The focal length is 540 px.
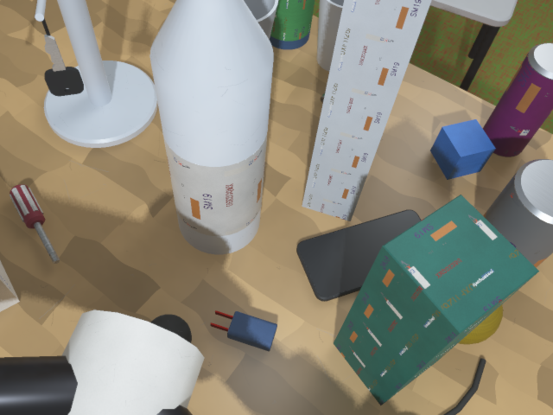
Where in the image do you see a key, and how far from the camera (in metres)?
(60,73), 0.385 metres

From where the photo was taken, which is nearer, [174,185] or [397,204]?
[174,185]

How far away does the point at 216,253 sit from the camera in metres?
0.560

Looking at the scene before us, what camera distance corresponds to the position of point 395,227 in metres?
0.583

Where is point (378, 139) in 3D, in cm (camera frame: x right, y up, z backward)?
(8.9, 5.9, -47.3)

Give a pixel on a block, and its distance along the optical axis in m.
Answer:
[461,149], 0.600 m

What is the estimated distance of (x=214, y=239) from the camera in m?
0.532

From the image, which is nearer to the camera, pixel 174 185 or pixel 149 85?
pixel 174 185

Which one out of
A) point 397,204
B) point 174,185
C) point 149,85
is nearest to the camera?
point 174,185

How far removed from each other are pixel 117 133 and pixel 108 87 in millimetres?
57

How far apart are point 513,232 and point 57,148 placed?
495mm

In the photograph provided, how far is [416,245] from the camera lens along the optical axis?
350 millimetres

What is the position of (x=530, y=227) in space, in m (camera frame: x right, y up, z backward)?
(0.231, -0.019, -0.499)

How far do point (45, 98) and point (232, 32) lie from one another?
0.383 m

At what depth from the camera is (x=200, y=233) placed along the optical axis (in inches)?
20.85

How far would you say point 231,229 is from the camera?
1.710ft

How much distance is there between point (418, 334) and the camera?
1.198 feet

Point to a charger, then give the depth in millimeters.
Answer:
(249, 329), 504 millimeters

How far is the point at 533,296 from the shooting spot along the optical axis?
56.2 cm

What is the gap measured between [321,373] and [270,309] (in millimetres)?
77
